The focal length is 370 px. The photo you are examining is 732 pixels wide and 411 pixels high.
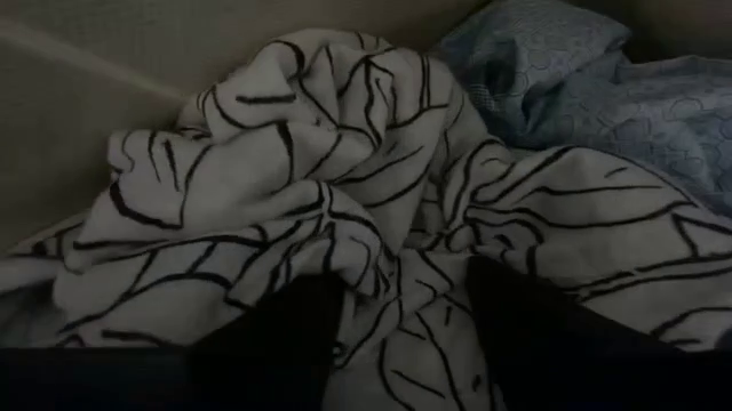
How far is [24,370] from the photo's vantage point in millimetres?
36

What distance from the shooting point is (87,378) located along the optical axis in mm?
36

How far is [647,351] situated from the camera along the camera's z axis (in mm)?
54

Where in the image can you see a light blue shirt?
(572,79)

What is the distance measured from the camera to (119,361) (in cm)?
3.5

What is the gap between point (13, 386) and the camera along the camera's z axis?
0.118ft

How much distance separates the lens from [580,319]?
0.067m

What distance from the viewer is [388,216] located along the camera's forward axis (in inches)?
4.24

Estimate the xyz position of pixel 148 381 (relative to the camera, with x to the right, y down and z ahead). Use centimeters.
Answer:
(-2.2, 1.7, 3.6)

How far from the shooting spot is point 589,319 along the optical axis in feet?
0.220
